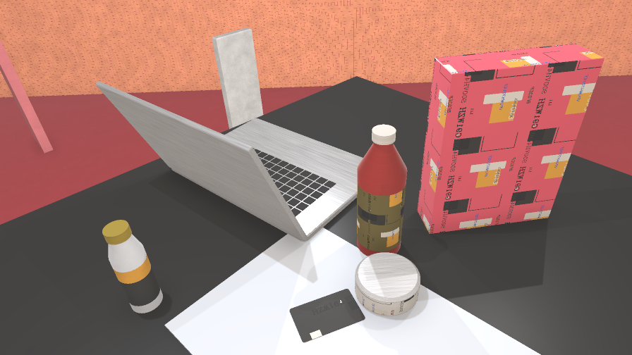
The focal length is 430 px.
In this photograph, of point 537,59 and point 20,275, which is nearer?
point 537,59

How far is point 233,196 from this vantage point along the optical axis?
0.71 metres

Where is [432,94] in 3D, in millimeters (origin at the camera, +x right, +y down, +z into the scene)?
(159, -114, 585)

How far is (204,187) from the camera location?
2.583 ft

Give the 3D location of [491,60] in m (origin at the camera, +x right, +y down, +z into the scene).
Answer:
(0.223, -0.149, 0.542)

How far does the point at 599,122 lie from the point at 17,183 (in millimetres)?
2845

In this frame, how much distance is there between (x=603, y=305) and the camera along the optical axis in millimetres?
546

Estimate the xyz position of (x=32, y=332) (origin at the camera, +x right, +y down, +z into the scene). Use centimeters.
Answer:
(-37.1, 20.2, 55.7)

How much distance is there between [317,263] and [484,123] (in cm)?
30.3

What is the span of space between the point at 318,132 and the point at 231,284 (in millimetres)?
446

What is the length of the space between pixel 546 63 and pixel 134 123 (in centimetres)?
62.9

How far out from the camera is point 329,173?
31.06 inches

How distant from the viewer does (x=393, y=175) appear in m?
0.55

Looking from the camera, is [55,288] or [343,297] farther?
[55,288]

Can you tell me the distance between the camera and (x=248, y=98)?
67.95 inches

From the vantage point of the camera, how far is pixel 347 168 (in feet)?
2.62

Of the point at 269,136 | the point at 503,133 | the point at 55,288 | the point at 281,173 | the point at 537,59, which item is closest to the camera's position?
the point at 537,59

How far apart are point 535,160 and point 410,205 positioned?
0.671 feet

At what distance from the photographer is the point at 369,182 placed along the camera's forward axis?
0.55 metres

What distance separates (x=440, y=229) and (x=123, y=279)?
17.99 inches

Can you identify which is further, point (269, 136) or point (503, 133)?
point (269, 136)

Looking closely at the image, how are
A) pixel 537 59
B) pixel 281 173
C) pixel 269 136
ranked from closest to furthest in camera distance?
pixel 537 59, pixel 281 173, pixel 269 136

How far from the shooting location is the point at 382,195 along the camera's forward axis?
1.829ft
